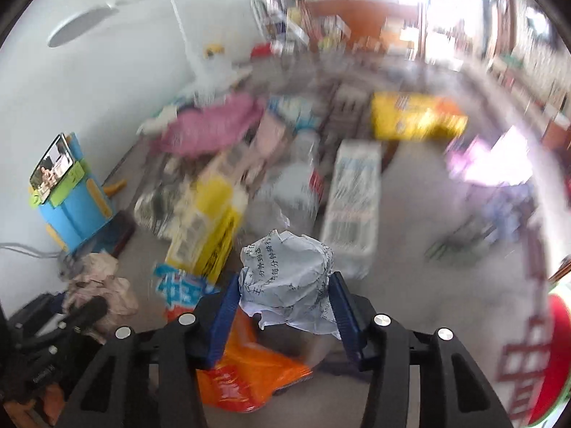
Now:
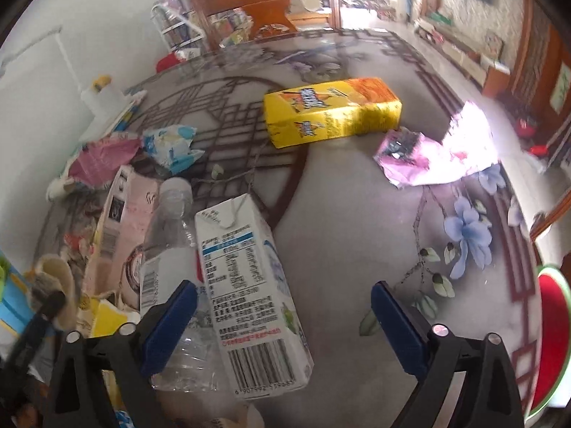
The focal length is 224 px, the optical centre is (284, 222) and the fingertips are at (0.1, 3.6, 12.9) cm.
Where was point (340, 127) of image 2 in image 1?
[421, 131]
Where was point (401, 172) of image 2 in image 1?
[458, 166]
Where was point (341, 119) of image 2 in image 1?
[423, 125]
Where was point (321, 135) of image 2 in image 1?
[408, 132]
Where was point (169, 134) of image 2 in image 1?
[293, 101]
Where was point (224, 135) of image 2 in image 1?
[335, 114]
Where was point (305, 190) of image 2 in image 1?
[395, 165]
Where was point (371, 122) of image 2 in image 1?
[442, 134]
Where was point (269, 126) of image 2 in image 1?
[378, 114]
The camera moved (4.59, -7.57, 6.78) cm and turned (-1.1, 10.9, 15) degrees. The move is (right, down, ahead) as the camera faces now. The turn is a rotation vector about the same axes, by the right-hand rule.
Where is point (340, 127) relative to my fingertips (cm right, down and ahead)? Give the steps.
Match in image 1: (421, 131)
Lens distortion: too large to triangulate
Estimated depth ~ 19.8 cm
Right of the camera ~ 5.4 cm
Down from the camera ~ -9.2 cm
From the fingertips = (right, down, depth) - fingertips = (5.4, -9.2, 19.8) - (0.1, 3.6, 12.9) = (5.3, -12.8, 6.9) cm
Between the fingers? no
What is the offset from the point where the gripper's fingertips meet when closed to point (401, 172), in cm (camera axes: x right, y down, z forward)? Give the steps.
Match in image 1: (458, 166)
Lens distortion: too large to triangulate
Estimated depth ~ 14.9 cm
Right of the camera ~ 8.8 cm
Down from the camera ~ -3.8 cm
From the fingertips = (right, down, depth) - fingertips = (8.8, -3.8, 14.9) - (0.1, 3.6, 12.9) = (8.7, -7.4, 2.0) cm
Between the fingers? no
